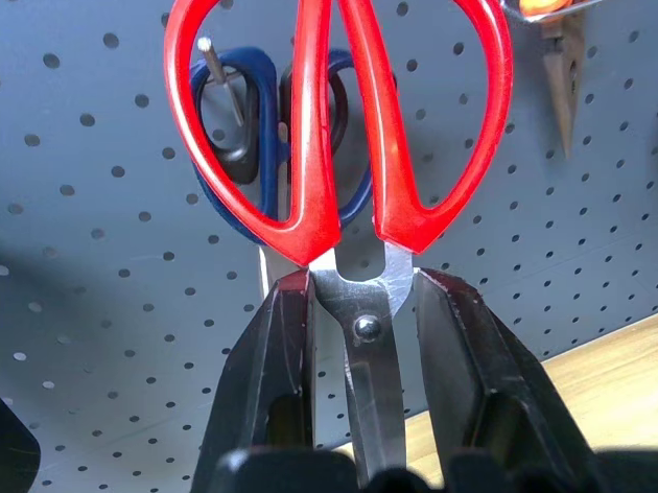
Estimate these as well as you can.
Prompt: Could you work out the distance between the spot at pixel (550, 181) and the spot at pixel (145, 333)? Measure in millimetres. Format: JSON
Response: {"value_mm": 255}

Prompt: Tell me the distance from the viewpoint to the spot at pixel (254, 95). Measure in millimetres. Format: JSON
Response: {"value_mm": 162}

Prompt: Between the spot at pixel (633, 347) and the spot at pixel (196, 255), which is further from where the shot was taken? Format: JSON
Response: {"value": "spot at pixel (633, 347)"}

